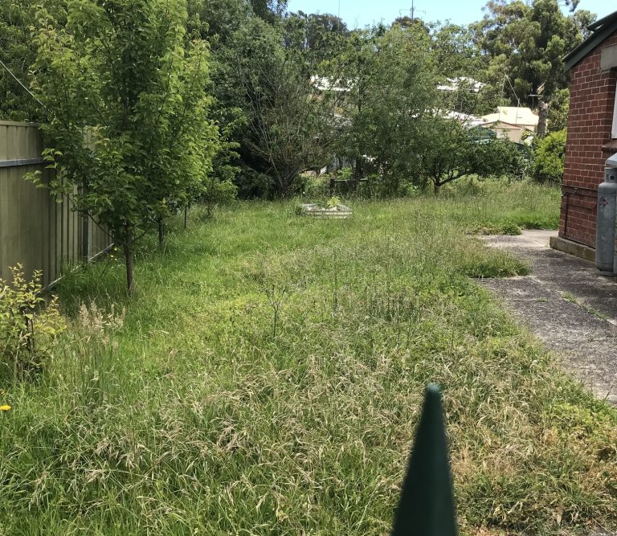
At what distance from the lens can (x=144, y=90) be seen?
6.05m

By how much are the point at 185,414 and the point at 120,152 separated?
339cm

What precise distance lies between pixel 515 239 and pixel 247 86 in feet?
33.0

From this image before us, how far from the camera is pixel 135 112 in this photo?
5996 millimetres

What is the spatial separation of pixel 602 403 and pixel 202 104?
4812 mm

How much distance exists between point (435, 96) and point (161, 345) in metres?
15.5

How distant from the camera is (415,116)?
18.3m

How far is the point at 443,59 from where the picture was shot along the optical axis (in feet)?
69.3

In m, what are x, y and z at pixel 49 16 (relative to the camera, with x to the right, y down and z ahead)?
(-2.44, -2.37, 5.83)

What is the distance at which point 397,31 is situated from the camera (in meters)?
19.8

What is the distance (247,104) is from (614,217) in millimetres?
12362

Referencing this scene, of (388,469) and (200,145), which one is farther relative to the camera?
(200,145)

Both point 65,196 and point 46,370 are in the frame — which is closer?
point 46,370

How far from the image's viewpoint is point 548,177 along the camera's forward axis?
2083 cm

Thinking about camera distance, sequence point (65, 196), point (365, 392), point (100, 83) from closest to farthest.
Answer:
1. point (365, 392)
2. point (100, 83)
3. point (65, 196)

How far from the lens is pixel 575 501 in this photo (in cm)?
278

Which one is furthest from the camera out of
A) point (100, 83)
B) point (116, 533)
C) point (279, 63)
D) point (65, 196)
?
point (279, 63)

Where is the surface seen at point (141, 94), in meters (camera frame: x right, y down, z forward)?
(-1.54, -1.60, 5.71)

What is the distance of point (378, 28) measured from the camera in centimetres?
2044

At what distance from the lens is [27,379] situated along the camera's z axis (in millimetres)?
3945

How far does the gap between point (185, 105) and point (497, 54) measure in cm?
4885

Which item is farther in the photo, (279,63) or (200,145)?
(279,63)

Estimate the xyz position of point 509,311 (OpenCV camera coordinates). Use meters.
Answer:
(1.89, 0.41, 5.82)
